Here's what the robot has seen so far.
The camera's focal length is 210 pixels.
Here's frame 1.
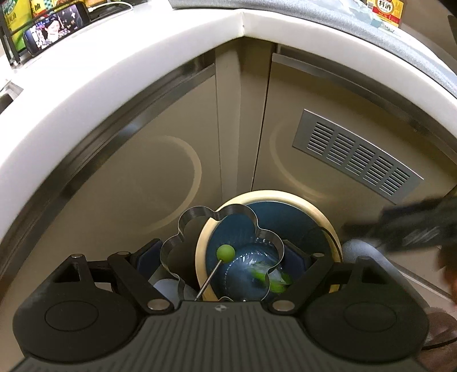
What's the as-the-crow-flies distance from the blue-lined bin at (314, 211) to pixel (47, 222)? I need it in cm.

43.6 cm.

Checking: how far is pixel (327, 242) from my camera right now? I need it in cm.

39.1 cm.

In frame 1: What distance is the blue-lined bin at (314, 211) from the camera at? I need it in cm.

41.1 cm.

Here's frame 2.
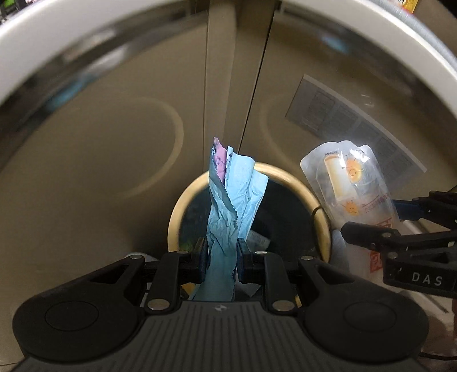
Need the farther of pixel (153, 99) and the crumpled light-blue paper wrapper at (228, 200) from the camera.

Pixel (153, 99).

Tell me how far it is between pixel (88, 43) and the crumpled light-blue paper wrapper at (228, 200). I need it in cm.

14.9 cm.

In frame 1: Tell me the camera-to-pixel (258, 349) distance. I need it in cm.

4.2 cm.

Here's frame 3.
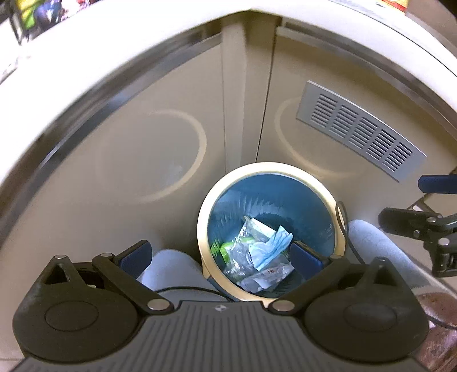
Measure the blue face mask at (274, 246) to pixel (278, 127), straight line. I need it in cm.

30.2 cm.

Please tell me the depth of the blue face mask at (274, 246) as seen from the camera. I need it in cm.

52.9 cm.

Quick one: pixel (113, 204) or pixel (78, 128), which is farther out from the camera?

Pixel (113, 204).

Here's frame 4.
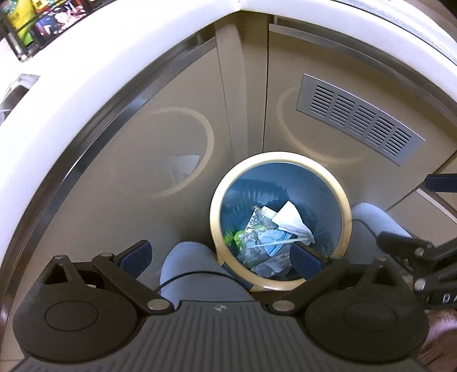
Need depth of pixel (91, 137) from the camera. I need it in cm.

15.4 cm.

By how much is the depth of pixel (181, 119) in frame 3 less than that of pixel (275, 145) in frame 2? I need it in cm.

13.6 cm.

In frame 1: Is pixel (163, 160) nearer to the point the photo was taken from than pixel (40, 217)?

Nope.

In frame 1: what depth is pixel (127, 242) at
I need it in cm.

24.5 cm.

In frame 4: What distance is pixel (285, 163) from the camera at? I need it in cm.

46.3 cm.

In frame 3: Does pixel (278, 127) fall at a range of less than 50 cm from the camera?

Yep.

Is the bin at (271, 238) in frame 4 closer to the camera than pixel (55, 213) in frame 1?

Nope.

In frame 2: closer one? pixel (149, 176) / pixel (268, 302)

Pixel (268, 302).

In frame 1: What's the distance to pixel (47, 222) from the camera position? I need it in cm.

12.7 cm.

